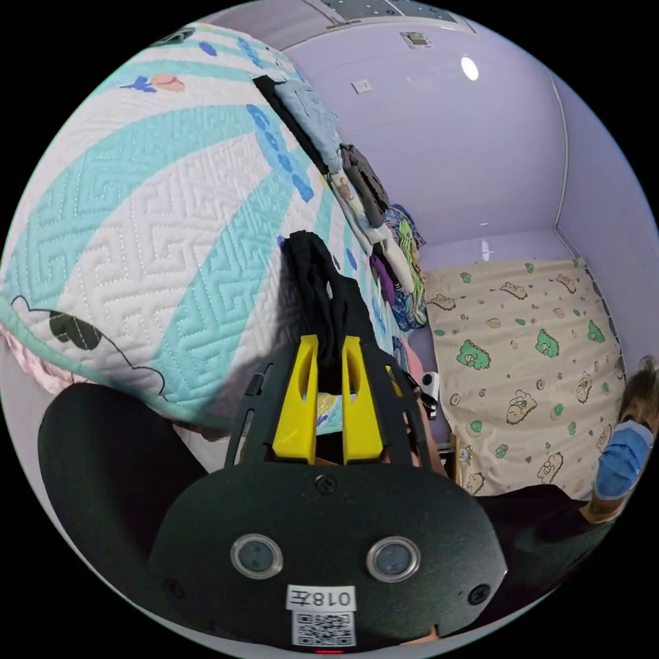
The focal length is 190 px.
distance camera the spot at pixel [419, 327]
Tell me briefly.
From the lens, the spot at pixel [419, 327] is about 179.8 cm away.
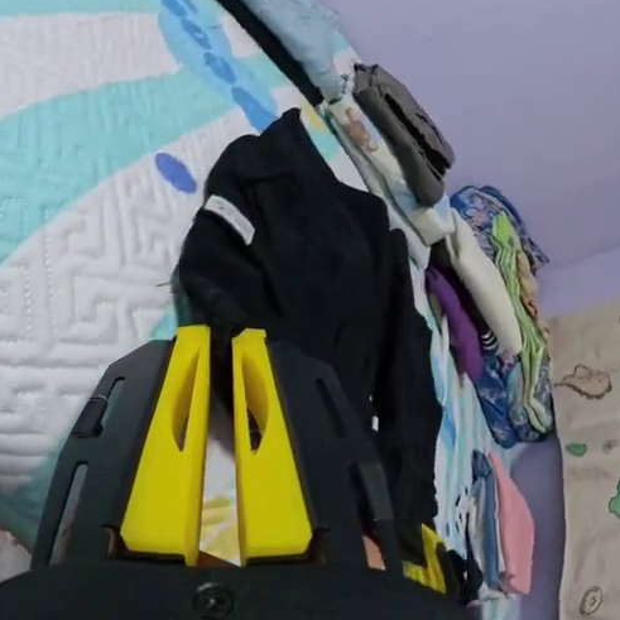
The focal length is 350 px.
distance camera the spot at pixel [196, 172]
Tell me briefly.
From the lens, the spot at pixel [196, 172] is about 30.0 cm away.
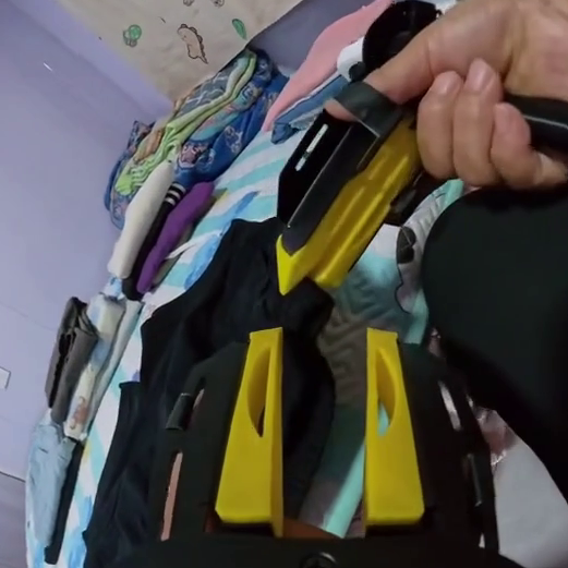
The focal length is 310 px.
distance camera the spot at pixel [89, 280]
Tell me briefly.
From the lens, the spot at pixel [89, 280] is about 184.5 cm away.
